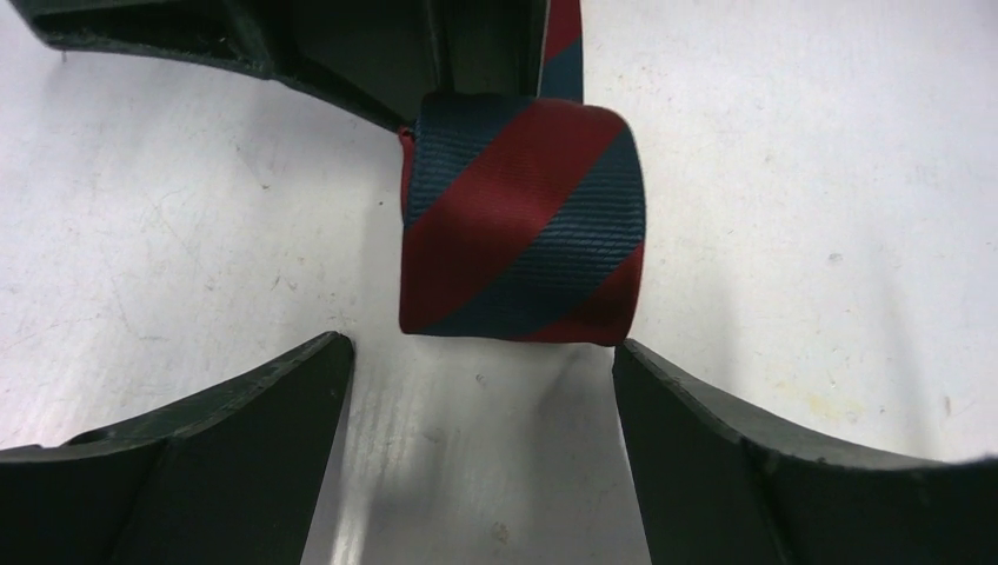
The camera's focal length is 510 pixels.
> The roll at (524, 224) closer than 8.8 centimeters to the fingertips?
Yes.
